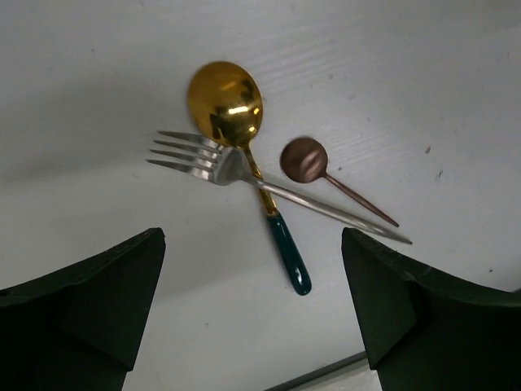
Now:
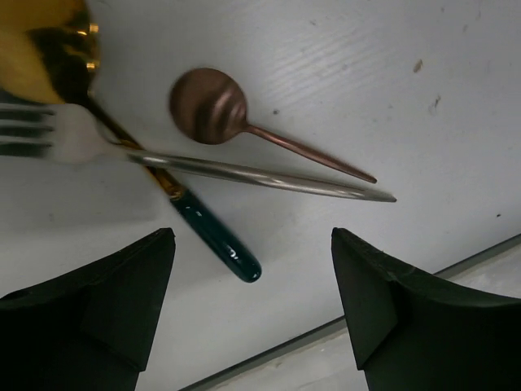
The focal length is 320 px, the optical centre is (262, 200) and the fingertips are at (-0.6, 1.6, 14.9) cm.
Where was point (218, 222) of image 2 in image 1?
[291, 240]
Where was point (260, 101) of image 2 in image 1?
[332, 160]
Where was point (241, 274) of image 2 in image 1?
[298, 288]
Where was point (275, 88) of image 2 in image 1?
[342, 154]
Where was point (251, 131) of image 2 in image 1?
[325, 177]
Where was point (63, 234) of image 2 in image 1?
[191, 234]
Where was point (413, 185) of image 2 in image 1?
[424, 233]
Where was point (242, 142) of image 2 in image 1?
[319, 185]
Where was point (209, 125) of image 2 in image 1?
[301, 170]
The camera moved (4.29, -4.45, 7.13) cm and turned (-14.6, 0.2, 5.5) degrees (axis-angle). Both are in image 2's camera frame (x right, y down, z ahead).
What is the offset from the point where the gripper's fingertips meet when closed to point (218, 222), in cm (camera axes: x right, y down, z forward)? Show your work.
Same point in image 1: (291, 240)
Lens distortion: small
With the camera's turn undone = (291, 240) rotated by (14.6, -0.2, -5.5) degrees = (290, 155)
Parallax in x = 290 - 218 = 72 px
Pixels from centre = 290 - 262 = 28 px
Depth = (focal length * move right - pixels from centre * move ahead) / parallax = (320 * 4.29 - 28 * 7.13) / 72 = (1372.8 - 199.64) / 72 = 1173.16 / 72 = 16.3 cm
Right of the camera = (x - centre x) * depth / focal length = (218 - 262) * 16.3 / 320 = -2.2 cm
Down from the camera = (y - centre y) * depth / focal length = (222 - 200) * 16.3 / 320 = 1.1 cm
From the fingertips = (right, down, depth) - fingertips = (-2.2, 1.1, 16.3) - (-0.6, 1.6, 14.9) = (-1.6, -0.5, 1.4) cm
Would closing now pinch that exact spot? maybe
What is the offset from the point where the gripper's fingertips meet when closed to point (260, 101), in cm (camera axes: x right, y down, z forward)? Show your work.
Same point in image 1: (332, 160)
Lens distortion: small
With the camera's turn undone = (332, 160) rotated by (14.6, -0.2, -5.5) degrees = (327, 65)
Parallax in x = 327 - 260 = 67 px
Pixels from centre = 327 - 262 = 65 px
Depth = (focal length * move right - pixels from centre * move ahead) / parallax = (320 * 4.29 - 65 * 7.13) / 67 = (1372.8 - 463.45) / 67 = 909.35 / 67 = 13.6 cm
Right of the camera = (x - centre x) * depth / focal length = (260 - 262) * 13.6 / 320 = -0.1 cm
Down from the camera = (y - centre y) * depth / focal length = (101 - 200) * 13.6 / 320 = -4.2 cm
From the fingertips = (right, down, depth) - fingertips = (-0.1, -4.2, 13.6) - (-0.6, 1.6, 14.9) = (0.5, -5.8, -1.3) cm
Would closing now pinch that exact spot? no
